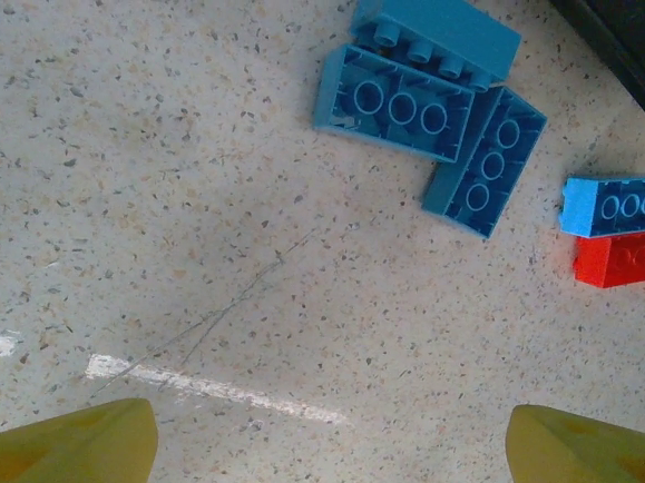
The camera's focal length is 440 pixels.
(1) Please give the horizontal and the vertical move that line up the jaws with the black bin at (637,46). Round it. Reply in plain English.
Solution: To aim the arm at the black bin at (637,46), jog it 14 cm right and 7 cm up.
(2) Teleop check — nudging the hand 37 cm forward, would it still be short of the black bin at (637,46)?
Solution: No.
